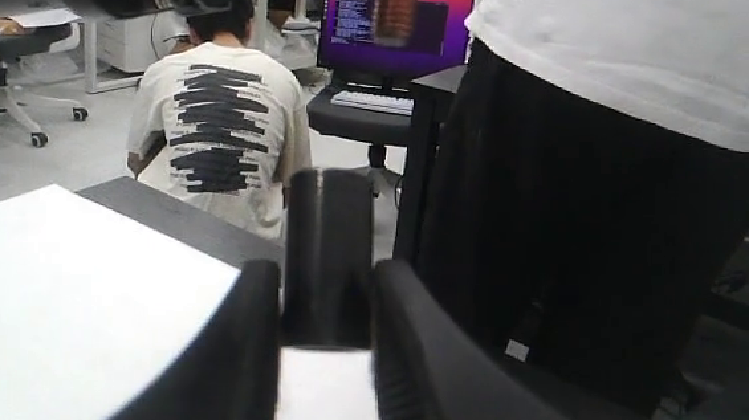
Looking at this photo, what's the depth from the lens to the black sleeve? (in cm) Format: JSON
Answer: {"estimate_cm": 11.7}
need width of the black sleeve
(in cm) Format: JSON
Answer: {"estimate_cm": 1.6}
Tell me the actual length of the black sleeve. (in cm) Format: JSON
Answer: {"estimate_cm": 3.2}
